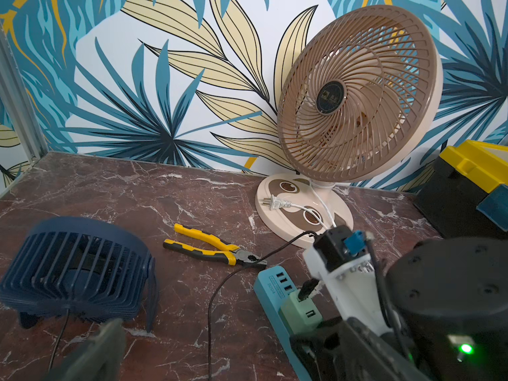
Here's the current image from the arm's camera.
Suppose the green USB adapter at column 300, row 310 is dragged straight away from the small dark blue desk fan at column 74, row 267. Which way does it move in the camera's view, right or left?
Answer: right
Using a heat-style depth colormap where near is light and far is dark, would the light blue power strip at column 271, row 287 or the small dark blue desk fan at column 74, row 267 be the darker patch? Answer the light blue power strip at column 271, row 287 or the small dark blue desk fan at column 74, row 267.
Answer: the light blue power strip
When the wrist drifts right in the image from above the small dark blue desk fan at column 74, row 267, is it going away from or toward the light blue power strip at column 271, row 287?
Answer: toward
